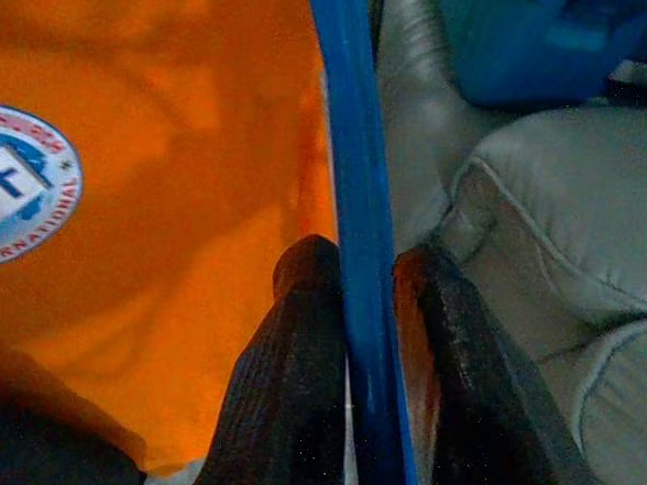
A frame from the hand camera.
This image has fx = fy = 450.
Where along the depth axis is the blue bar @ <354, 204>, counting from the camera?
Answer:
Approx. 8 cm
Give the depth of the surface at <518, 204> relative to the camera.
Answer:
Approx. 36 cm
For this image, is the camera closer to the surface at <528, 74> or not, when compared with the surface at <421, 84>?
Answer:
Yes
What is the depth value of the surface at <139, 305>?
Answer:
Approx. 26 cm
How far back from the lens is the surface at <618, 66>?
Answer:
Approx. 42 cm
